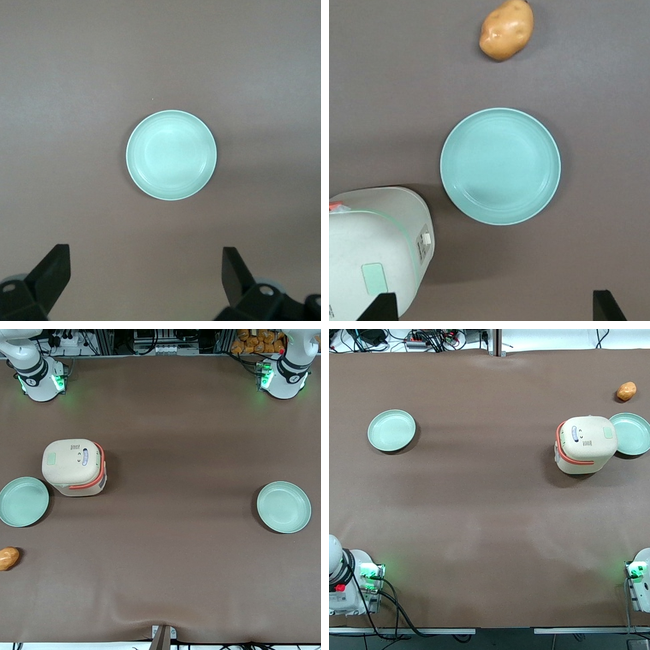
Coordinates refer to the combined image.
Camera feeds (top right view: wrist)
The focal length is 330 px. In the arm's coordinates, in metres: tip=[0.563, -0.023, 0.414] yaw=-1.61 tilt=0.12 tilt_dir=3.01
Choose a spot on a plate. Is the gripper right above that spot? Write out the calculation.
Plate: at (500, 166)
Where the gripper would land: (517, 146)
Gap right in the image ≈ -0.030 m
Gap up in the image ≈ -0.034 m
Image right, in the arm's axes = (cos(yaw), sin(yaw)) = (cos(-1.61), sin(-1.61)) = (-0.039, -0.999)
Image up, in the arm's axes = (-sin(yaw), cos(yaw)) = (0.999, -0.039)
Move = gap right × image right + gap up × image up = -0.030 × (-0.039, -0.999) + (-0.034) × (0.999, -0.039) = (-0.033, 0.031) m
New position = tip + move = (0.563, -0.023) + (-0.033, 0.031) = (0.530, 0.008) m
Distance to move = √((-0.033)² + 0.031²) = 0.045 m
Lined up (within 0.02 m)? 0.045 ≥ 0.02, so no
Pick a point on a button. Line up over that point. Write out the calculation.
Button: at (372, 277)
Where the gripper would land: (517, 146)
Gap right in the image ≈ -0.184 m
Gap up in the image ≈ -0.134 m
Image right, in the arm's axes = (cos(yaw), sin(yaw)) = (cos(-1.61), sin(-1.61)) = (-0.039, -0.999)
Image up, in the arm's axes = (-sin(yaw), cos(yaw)) = (0.999, -0.039)
Move = gap right × image right + gap up × image up = -0.184 × (-0.039, -0.999) + (-0.134) × (0.999, -0.039) = (-0.127, 0.189) m
New position = tip + move = (0.563, -0.023) + (-0.127, 0.189) = (0.436, 0.166) m
Distance to move = √((-0.127)² + 0.189²) = 0.228 m
Lined up already (within 0.02 m)? 0.228 ≥ 0.02, so no
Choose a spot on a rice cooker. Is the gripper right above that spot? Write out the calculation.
Rice cooker: at (345, 255)
Where the gripper would land: (517, 146)
Gap right in the image ≈ -0.214 m
Gap up in the image ≈ -0.102 m
Image right, in the arm's axes = (cos(yaw), sin(yaw)) = (cos(-1.61), sin(-1.61)) = (-0.039, -0.999)
Image up, in the arm's axes = (-sin(yaw), cos(yaw)) = (0.999, -0.039)
Move = gap right × image right + gap up × image up = -0.214 × (-0.039, -0.999) + (-0.102) × (0.999, -0.039) = (-0.094, 0.218) m
New position = tip + move = (0.563, -0.023) + (-0.094, 0.218) = (0.469, 0.195) m
Distance to move = √((-0.094)² + 0.218²) = 0.237 m
Lined up (within 0.02 m)? 0.237 ≥ 0.02, so no
